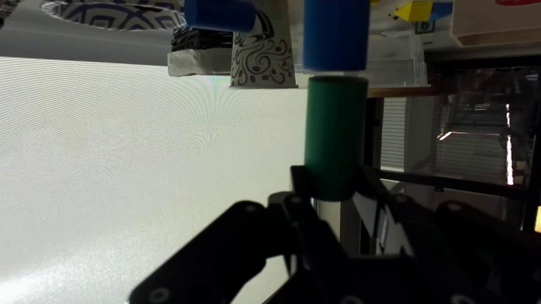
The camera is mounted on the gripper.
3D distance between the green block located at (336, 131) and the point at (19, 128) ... 23.2 inches
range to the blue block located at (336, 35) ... 5.2 inches
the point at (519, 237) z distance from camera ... 4.0 inches
